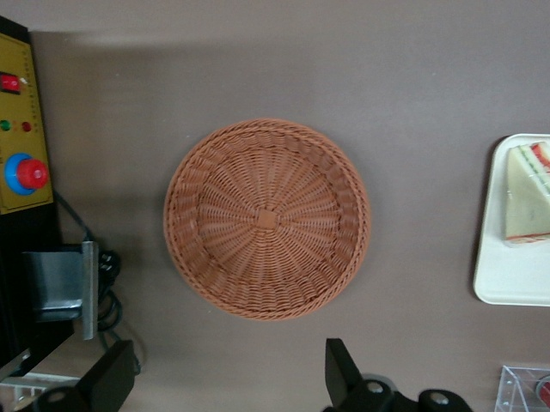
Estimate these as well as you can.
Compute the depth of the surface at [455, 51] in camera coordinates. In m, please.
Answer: 0.466 metres
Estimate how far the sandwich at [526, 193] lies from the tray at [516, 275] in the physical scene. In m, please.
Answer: 0.131 metres
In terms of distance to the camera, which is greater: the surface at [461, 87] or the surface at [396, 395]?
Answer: The surface at [461, 87]
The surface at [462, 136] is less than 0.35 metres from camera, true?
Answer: No
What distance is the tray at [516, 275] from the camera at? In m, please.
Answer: 0.521 metres
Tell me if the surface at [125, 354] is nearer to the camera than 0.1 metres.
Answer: No
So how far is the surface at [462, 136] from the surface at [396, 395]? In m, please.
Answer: 0.483 metres
